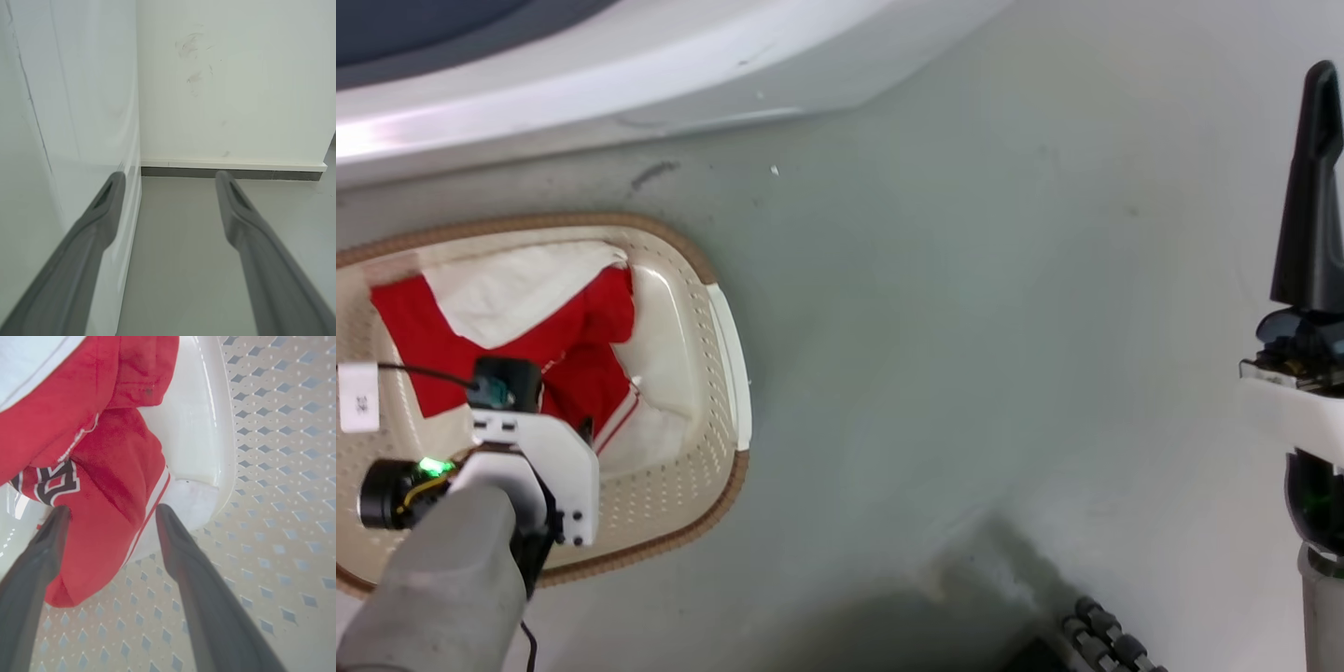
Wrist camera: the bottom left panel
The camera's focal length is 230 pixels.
**distance from the point at 305,621 to the perforated wall located at 286,453, in meters?**
0.101

**The point at 305,621: more than 0.1 meters from the lens or not?**
Yes.

**The point at 232,508 is how far from the camera, in meters?**
0.221

**Length of the straight line joining the point at 232,508 and the point at 249,569, in meters?**
0.061

**How far are the point at 134,568 and the point at 184,489 from each other, in meters?**
0.085

**The perforated wall located at 286,453 is how far from the camera, in meters?**
0.171

**Who is nearer to the camera, the point at 184,489 or the point at 86,648?**
point at 86,648

**What distance separates the point at 178,470 from the camera, in meters?**
0.220

